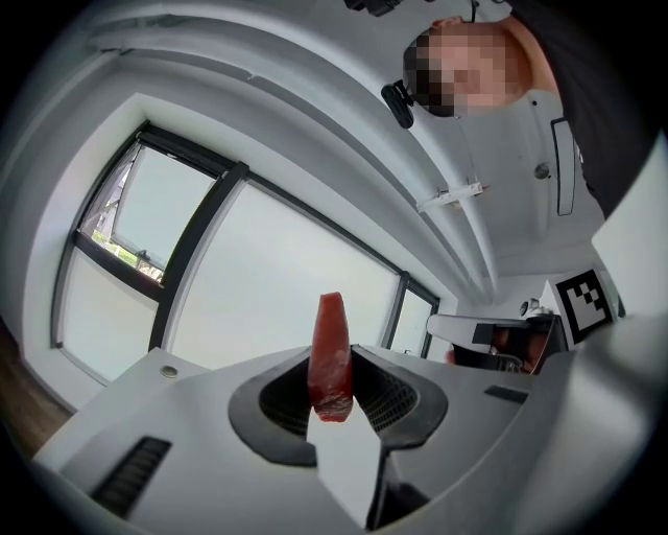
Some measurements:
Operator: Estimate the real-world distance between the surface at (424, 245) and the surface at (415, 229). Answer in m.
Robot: 0.165
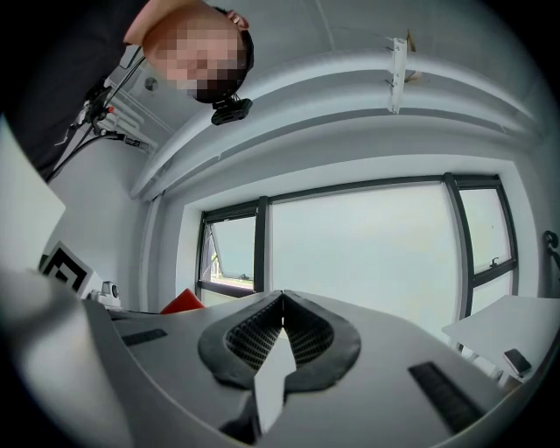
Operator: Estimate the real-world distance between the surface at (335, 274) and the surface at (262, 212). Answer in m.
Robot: 0.782
